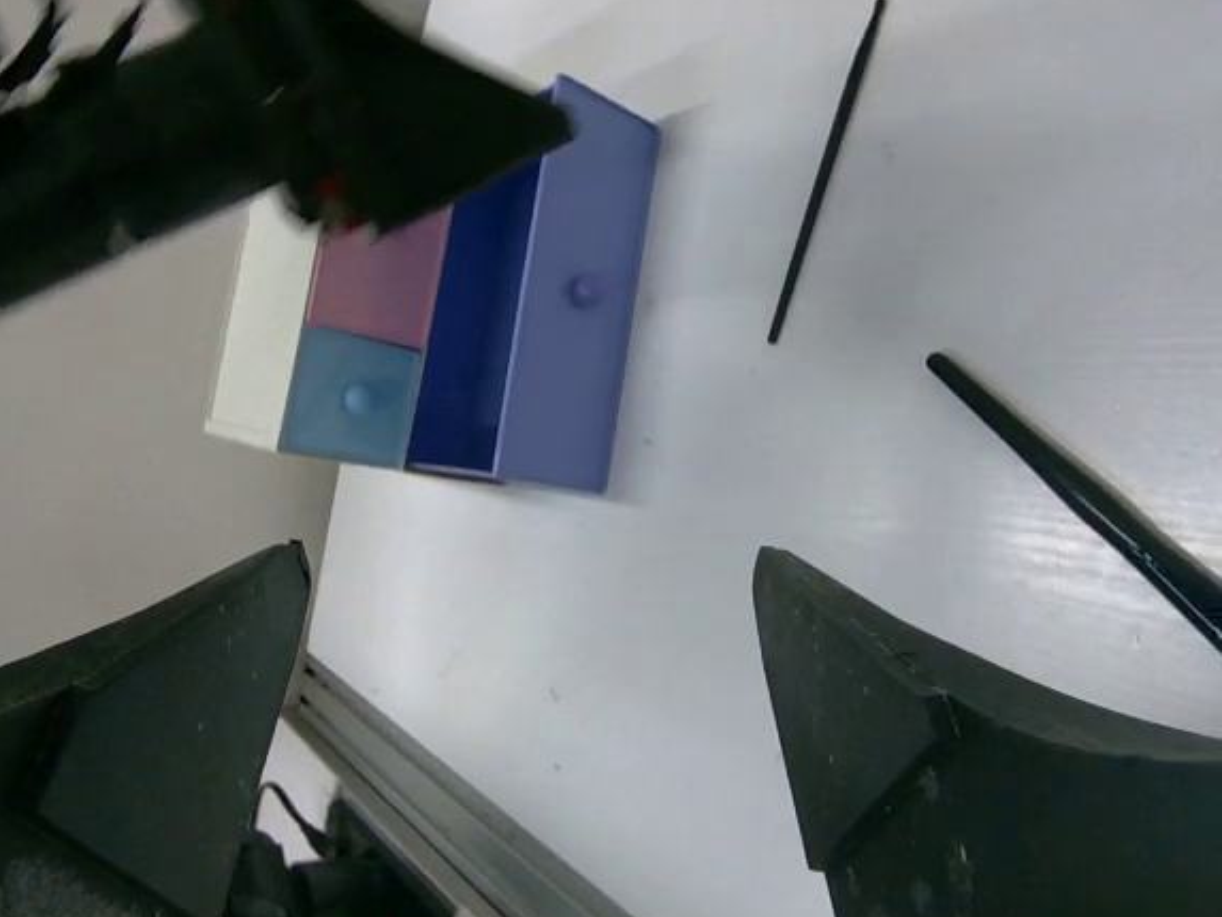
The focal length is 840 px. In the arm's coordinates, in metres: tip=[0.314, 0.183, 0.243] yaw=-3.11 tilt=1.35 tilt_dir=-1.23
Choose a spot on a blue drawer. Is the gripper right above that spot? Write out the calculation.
Blue drawer: pixel (519, 406)
Going straight down, the gripper lands at: (1090, 642)
Offset right in the picture ≈ -0.230 m
Offset up in the picture ≈ 0.139 m
Picture right, in the arm's axes = (cos(yaw), sin(yaw)) = (cos(-3.11), sin(-3.11)) = (-1.000, -0.032)
Picture up, in the arm's axes = (-sin(yaw), cos(yaw)) = (0.032, -1.000)
Move = offset right × picture right + offset up × picture up = -0.230 × (-1.000, -0.032) + 0.139 × (0.032, -1.000) = (0.234, -0.132) m
Target = tip + move = (0.314, 0.183) + (0.234, -0.132) = (0.548, 0.051) m
Length of the move = √(0.234² + (-0.132)²) = 0.269 m
Lined up (within 0.02 m)? 0.269 ≥ 0.02, so no
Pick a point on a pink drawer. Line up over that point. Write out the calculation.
Pink drawer: pixel (376, 284)
Going straight down, the gripper lands at: (1090, 642)
Offset right in the picture ≈ -0.301 m
Offset up in the picture ≈ 0.227 m
Picture right, in the arm's axes = (cos(yaw), sin(yaw)) = (cos(-3.11), sin(-3.11)) = (-1.000, -0.032)
Picture up, in the arm's axes = (-sin(yaw), cos(yaw)) = (0.032, -1.000)
Move = offset right × picture right + offset up × picture up = -0.301 × (-1.000, -0.032) + 0.227 × (0.032, -1.000) = (0.308, -0.217) m
Target = tip + move = (0.314, 0.183) + (0.308, -0.217) = (0.622, -0.034) m
Length of the move = √(0.308² + (-0.217)²) = 0.377 m
Lined up before moving (within 0.02 m)? 0.377 ≥ 0.02, so no
